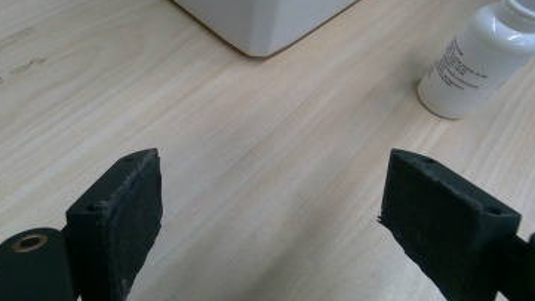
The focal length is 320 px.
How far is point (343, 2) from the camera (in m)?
0.196
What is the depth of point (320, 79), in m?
0.185
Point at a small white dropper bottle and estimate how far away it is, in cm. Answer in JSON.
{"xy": [482, 51], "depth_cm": 14.1}
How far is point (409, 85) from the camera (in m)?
0.188
